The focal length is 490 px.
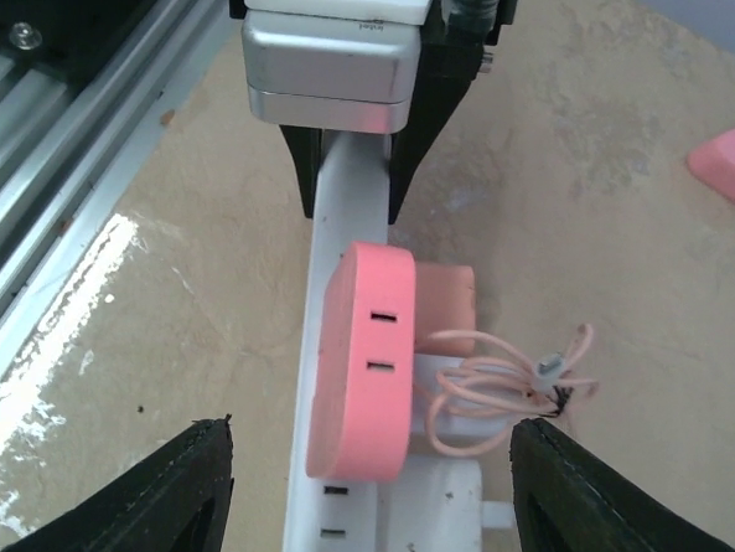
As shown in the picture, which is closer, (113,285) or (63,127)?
(113,285)

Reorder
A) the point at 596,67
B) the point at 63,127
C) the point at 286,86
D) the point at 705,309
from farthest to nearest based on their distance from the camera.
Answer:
the point at 596,67, the point at 705,309, the point at 63,127, the point at 286,86

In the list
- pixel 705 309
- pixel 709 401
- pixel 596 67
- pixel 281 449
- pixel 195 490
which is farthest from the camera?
pixel 596 67

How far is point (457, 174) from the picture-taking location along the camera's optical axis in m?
0.337

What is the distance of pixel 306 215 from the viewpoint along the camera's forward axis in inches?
8.83

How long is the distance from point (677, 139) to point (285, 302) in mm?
377

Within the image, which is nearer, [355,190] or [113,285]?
[355,190]

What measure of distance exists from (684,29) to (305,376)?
1.820 ft

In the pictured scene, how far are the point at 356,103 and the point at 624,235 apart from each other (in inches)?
12.15

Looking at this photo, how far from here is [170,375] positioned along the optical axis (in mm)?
238

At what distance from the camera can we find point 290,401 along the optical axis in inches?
9.83

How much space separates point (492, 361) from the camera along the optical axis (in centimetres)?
16.9

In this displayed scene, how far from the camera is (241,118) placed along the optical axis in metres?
0.304

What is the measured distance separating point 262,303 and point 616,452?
0.231m

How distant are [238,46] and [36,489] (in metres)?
0.278

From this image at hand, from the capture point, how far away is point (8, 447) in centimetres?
20.9

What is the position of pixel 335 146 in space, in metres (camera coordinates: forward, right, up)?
(0.207, -0.014, 0.055)

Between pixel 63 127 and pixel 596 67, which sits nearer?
pixel 63 127

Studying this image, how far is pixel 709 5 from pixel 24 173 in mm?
638

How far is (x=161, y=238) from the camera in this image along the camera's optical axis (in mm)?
262

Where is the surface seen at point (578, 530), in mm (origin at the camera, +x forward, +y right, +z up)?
(65, 29, -34)

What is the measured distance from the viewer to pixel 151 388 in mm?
233

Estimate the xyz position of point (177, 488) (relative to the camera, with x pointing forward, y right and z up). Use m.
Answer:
(0.070, -0.028, -0.031)
